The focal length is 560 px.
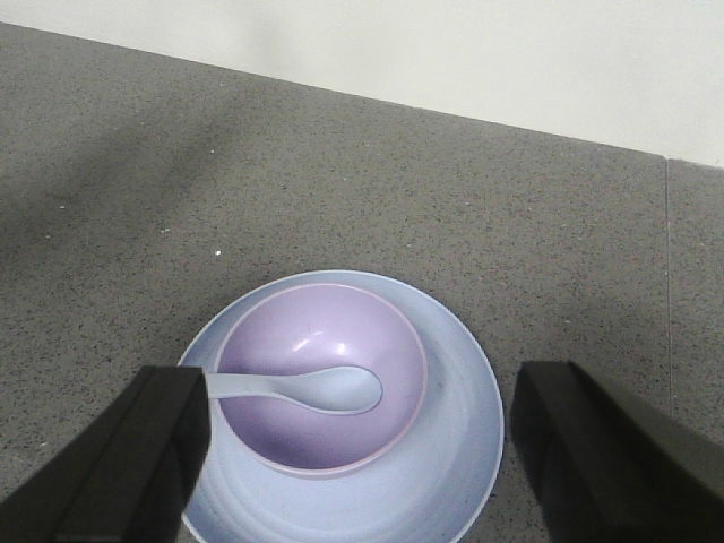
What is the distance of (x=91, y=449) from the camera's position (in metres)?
0.082

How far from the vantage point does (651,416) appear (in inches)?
3.47

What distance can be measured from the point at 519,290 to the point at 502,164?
16.6 centimetres

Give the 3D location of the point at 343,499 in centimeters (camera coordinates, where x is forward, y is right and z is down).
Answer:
(34.5, -1.4, 15.1)

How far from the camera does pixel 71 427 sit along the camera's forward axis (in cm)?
38.1

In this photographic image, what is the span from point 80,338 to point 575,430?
42.1 centimetres

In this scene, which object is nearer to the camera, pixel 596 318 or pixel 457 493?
pixel 457 493

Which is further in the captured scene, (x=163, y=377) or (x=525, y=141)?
(x=525, y=141)

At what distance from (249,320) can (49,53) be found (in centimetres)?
55.7

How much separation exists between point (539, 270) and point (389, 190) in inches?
6.37

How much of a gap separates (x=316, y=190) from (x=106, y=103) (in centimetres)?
28.7

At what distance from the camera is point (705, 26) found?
1.613ft

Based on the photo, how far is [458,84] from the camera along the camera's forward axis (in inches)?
24.02

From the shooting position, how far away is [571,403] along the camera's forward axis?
0.098 meters

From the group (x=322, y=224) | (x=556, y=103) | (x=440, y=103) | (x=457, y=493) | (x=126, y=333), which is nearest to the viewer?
(x=457, y=493)

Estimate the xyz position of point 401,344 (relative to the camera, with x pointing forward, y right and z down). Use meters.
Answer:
(0.380, 0.024, 0.062)

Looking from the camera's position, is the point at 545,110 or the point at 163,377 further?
the point at 545,110

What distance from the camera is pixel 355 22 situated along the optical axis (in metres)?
0.600

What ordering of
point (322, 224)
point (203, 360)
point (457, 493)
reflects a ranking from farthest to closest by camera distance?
1. point (322, 224)
2. point (203, 360)
3. point (457, 493)

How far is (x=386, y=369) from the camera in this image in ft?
1.280

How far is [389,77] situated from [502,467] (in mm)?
436

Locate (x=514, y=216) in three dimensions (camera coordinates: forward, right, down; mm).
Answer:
(526, 140, -35)

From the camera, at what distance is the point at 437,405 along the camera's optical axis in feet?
1.262
